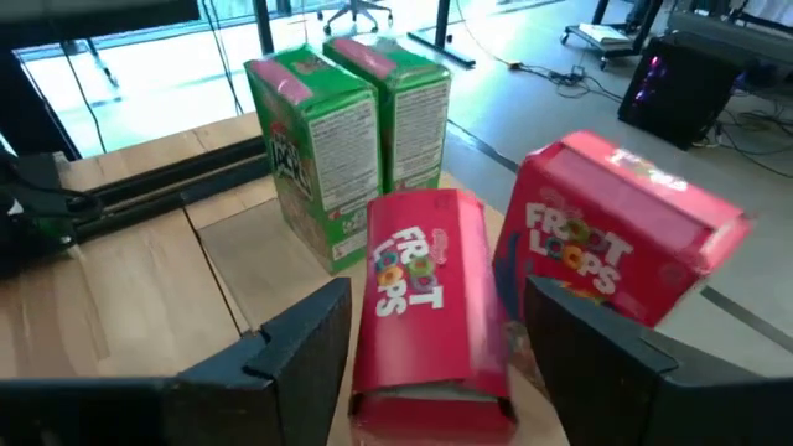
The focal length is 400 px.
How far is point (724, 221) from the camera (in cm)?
12.9
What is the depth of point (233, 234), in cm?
28.9
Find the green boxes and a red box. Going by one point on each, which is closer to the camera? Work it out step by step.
Green boxes: pixel (347, 148), depth ≈ 20.6 cm
Red box: pixel (426, 297), depth ≈ 10.0 cm
Depths: 10.0 < 20.6
Closer to the camera: red box
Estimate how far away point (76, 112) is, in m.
2.20
